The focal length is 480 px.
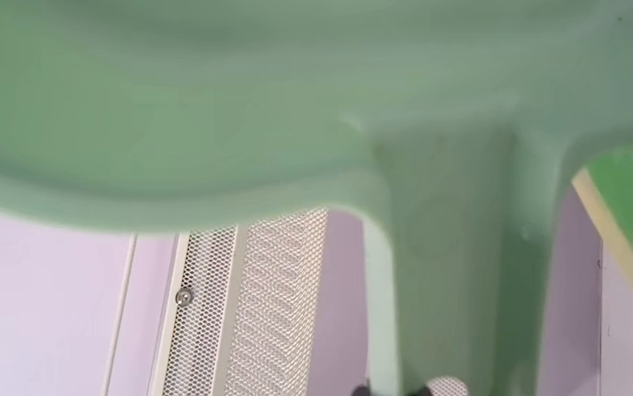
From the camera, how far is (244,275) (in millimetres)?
296

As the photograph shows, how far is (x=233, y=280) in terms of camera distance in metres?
0.289

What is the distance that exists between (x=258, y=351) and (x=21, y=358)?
0.221 metres

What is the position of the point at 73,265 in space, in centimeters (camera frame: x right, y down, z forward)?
(-18.6, 4.7, 42.4)

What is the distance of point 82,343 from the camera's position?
0.420 metres

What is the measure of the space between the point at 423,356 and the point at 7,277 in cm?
42.3

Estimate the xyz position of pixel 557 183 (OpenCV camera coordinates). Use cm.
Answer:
(3.4, -0.2, 6.3)

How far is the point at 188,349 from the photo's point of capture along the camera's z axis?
412mm

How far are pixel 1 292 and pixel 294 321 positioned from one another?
0.800 ft

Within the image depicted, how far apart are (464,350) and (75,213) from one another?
0.063 metres

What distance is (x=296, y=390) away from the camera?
33.0 cm

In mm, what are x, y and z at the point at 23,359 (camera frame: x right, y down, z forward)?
(-215, 111, 422)

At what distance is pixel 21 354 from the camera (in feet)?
1.384

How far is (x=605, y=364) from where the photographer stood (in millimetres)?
443

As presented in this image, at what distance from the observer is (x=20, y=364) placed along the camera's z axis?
42.1 cm

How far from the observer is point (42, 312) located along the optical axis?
0.423 meters
